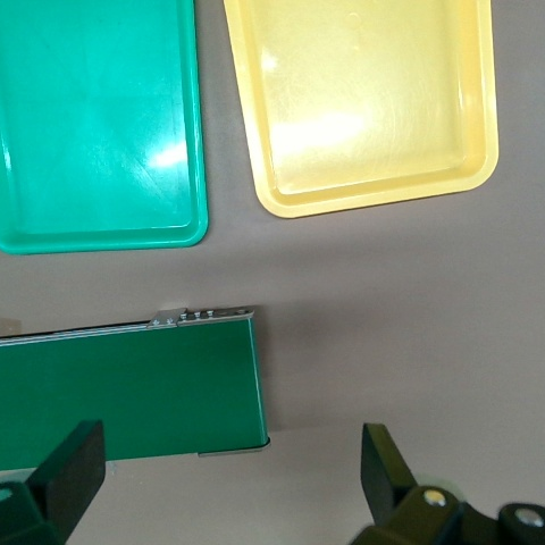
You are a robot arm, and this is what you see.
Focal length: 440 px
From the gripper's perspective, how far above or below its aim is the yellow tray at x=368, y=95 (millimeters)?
219 up
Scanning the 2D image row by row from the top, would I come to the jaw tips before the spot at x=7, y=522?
yes
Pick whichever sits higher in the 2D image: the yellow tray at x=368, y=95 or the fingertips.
the yellow tray at x=368, y=95
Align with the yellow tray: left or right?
right
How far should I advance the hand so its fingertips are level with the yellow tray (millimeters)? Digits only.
348
